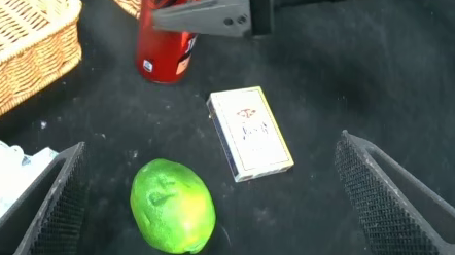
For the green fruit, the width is 66 millimetres.
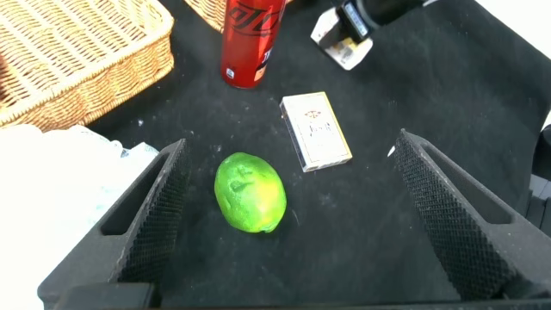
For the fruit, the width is 67 millimetres.
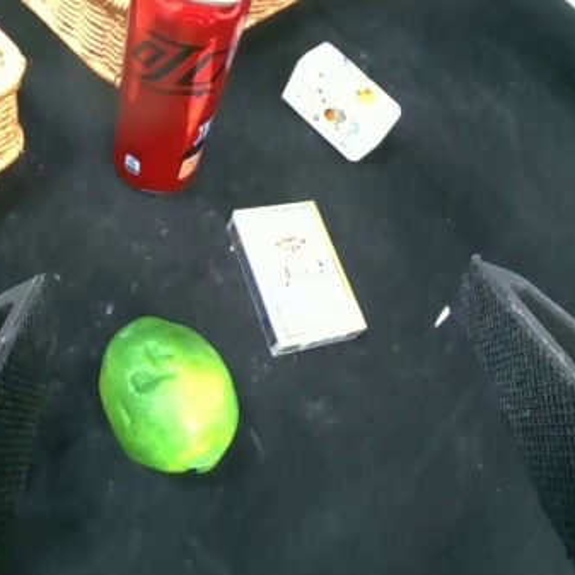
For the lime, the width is 66 millimetres.
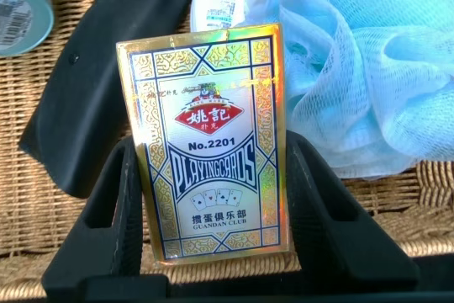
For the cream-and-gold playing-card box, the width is 55 millimetres.
